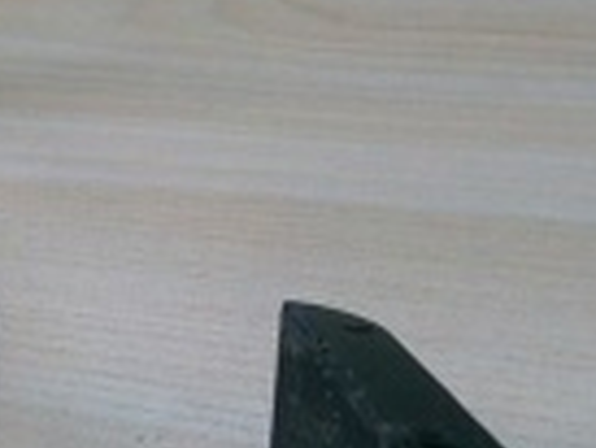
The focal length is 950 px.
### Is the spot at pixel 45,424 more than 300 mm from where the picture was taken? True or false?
False

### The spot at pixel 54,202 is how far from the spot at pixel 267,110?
Just about 48 mm.

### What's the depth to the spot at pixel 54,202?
The depth is 193 mm.

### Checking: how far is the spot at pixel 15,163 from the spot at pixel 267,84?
Just about 56 mm.

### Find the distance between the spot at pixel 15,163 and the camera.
Somewhere near 201 mm.

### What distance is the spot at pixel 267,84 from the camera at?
Somewhere near 209 mm.

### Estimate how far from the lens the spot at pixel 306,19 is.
221 mm or so.

